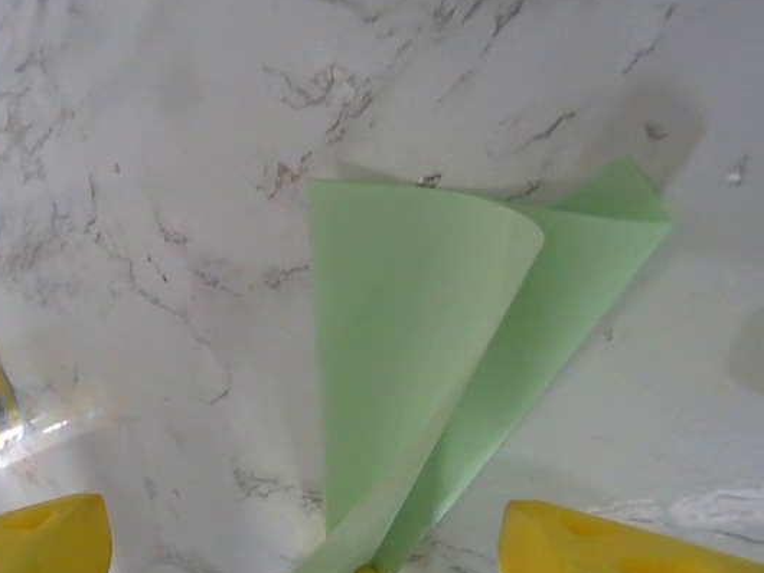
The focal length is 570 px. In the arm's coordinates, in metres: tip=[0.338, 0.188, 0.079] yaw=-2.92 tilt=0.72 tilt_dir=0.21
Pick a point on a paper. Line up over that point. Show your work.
Paper: pixel (457, 300)
Going straight down, the gripper lands at: (486, 373)
Gap right in the image ~ -0.009 m
Gap up in the image ~ 0.017 m
Image right, in the arm's axes = (cos(yaw), sin(yaw)) = (cos(-2.92), sin(-2.92)) = (-0.976, -0.220)
Image up, in the arm's axes = (-sin(yaw), cos(yaw)) = (0.220, -0.976)
Move = gap right * image right + gap up * image up = -0.009 * (-0.976, -0.220) + 0.017 * (0.220, -0.976) = (0.013, -0.015) m
Target = tip + move = (0.338, 0.188) + (0.013, -0.015) = (0.351, 0.173) m
Length of the move = sqrt(0.013**2 + (-0.015)**2) = 0.01985 m
Lined up before moving (within 0.02 m)? 0.01985 < 0.02, so yes
